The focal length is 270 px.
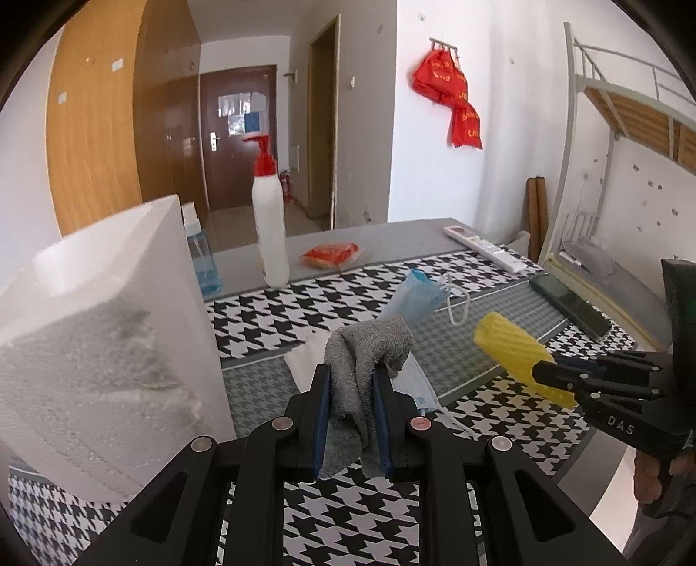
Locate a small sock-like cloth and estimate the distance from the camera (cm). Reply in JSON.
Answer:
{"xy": [366, 375], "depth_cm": 11.6}

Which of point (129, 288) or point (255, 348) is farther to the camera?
point (255, 348)

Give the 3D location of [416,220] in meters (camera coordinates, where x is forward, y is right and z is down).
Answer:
(0.589, 0.153, -0.191)

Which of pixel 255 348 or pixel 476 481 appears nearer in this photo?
pixel 476 481

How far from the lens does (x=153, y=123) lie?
95.1 centimetres

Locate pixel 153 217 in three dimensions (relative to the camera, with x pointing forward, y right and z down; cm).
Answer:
(12.3, -11.8, -5.2)

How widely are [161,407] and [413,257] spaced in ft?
1.349

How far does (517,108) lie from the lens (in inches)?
49.28

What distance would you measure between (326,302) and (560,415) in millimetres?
296

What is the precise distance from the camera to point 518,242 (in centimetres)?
175.8

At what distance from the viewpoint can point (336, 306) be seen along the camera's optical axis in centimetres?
32.1

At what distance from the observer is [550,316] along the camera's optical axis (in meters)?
0.311

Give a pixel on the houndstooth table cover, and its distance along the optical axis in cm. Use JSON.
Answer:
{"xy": [357, 518], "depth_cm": 13.4}

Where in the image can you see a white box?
[100, 331]

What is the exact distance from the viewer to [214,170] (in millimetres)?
2924

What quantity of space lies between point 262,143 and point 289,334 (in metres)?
0.223

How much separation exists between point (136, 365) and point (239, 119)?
3.802 metres

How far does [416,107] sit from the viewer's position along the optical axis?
3.558 feet

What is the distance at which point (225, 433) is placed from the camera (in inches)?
5.77

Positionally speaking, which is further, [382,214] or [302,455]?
[382,214]
